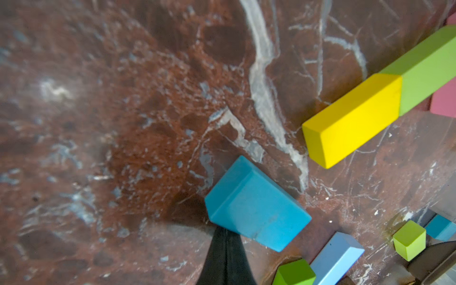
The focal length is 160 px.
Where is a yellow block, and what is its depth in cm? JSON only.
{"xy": [357, 117], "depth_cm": 7.9}
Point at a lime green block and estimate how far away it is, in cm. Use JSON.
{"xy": [409, 239], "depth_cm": 18.9}
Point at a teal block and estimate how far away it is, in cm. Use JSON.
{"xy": [249, 206], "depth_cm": 7.7}
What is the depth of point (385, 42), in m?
0.08
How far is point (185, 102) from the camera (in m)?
0.06
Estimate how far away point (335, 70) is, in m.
0.08
